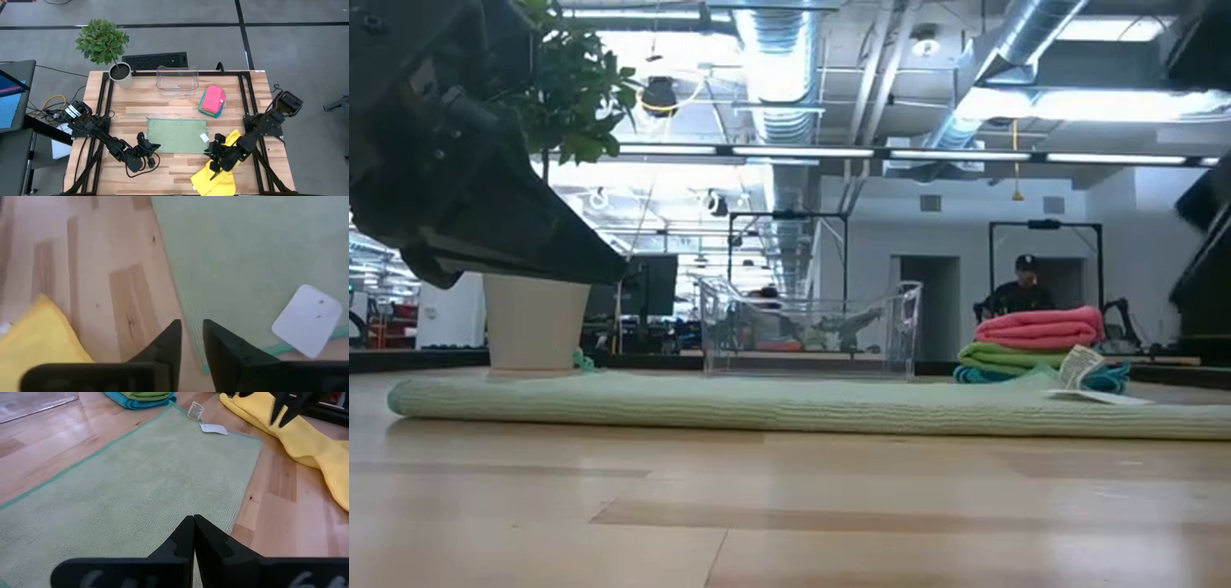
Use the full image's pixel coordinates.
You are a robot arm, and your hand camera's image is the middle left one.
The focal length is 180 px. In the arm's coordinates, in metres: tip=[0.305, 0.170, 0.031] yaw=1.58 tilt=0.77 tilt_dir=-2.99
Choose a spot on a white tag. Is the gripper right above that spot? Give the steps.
White tag: at (307, 321)
Where the gripper would land: (195, 338)
Offset right in the image ≈ 0.095 m
Offset up in the image ≈ 0.012 m
Image right, in the arm's axes = (cos(yaw), sin(yaw)) = (cos(1.58), sin(1.58)) = (-0.009, 1.000)
Image up, in the arm's axes = (-sin(yaw), cos(yaw)) = (-1.000, -0.009)
Move = offset right × image right + offset up × image up = 0.095 × (-0.009, 1.000) + 0.012 × (-1.000, -0.009) = (-0.013, 0.095) m
New position = tip + move = (0.305, 0.170) + (-0.013, 0.095) = (0.292, 0.265) m
Distance to move = √((-0.013)² + 0.095²) = 0.096 m
Lined up (within 0.02 m)? 0.096 ≥ 0.02, so no
